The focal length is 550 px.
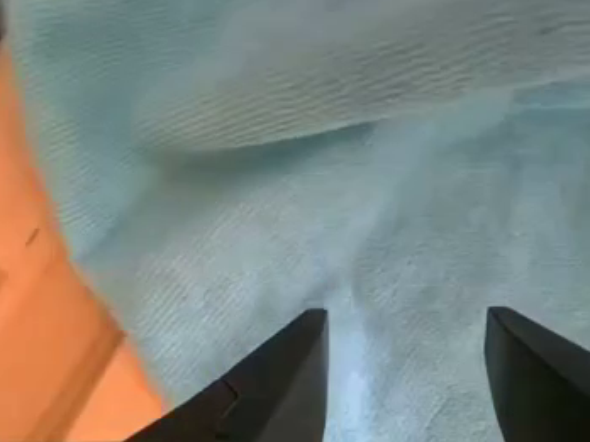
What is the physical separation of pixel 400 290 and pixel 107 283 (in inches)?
3.75

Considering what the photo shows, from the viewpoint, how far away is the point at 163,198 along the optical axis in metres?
0.188

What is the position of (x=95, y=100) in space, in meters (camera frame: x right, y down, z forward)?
(-0.063, -0.038, 0.184)

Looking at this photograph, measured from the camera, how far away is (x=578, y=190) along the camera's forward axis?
187mm

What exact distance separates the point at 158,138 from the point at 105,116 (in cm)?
1.9

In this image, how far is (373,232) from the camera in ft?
0.609

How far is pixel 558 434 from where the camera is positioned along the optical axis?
7.1 cm

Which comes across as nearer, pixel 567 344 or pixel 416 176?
pixel 567 344

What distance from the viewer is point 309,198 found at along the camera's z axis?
0.186m

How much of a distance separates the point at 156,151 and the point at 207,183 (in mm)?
19

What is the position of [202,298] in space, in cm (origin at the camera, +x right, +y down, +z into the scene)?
(-2.9, 2.5, 18.0)

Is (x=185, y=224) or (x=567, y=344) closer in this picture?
(x=567, y=344)

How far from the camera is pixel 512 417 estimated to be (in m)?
0.087

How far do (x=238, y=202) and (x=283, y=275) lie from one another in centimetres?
2.8

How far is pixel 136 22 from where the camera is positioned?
17.6 cm

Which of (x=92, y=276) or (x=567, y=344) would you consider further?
(x=92, y=276)

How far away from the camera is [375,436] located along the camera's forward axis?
0.172 m

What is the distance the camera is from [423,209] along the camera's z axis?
0.188m

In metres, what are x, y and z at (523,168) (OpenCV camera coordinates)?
(0.082, -0.019, 0.190)

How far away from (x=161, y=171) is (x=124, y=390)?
0.233 ft
